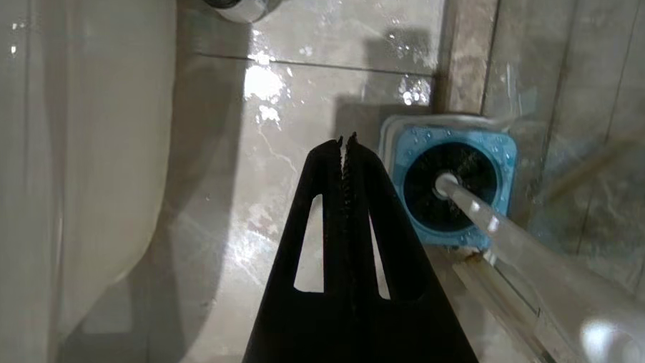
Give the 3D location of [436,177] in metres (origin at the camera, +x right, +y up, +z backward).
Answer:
(0.095, 0.004, -0.397)

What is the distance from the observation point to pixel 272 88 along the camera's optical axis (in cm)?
53.8

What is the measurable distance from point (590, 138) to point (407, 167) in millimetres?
284

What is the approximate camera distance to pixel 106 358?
0.64m

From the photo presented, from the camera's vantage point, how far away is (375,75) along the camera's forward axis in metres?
0.54

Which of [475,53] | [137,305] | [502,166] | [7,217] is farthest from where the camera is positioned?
[137,305]

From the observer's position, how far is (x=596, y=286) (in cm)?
17.9

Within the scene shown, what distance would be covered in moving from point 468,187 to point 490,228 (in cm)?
11.6

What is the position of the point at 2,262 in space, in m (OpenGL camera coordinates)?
(-0.130, -0.033, -0.176)

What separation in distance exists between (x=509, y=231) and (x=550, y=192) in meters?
0.34

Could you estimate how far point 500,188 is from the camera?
1.292ft

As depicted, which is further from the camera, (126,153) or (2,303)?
(126,153)

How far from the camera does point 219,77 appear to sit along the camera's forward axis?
533 mm

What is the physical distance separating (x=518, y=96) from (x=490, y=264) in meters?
0.19

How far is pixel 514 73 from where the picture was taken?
494 millimetres

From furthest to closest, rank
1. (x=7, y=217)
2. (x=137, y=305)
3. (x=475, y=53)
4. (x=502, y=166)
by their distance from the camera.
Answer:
(x=137, y=305)
(x=475, y=53)
(x=502, y=166)
(x=7, y=217)

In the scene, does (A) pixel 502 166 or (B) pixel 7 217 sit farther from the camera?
(A) pixel 502 166

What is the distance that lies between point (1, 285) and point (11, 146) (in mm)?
57

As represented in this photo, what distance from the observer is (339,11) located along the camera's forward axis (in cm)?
51.8

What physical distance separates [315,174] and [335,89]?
1.435 feet

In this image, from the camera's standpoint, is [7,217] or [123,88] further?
[123,88]

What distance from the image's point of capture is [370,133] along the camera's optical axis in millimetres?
558

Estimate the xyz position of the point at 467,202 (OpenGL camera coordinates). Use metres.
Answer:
(0.103, -0.015, -0.337)
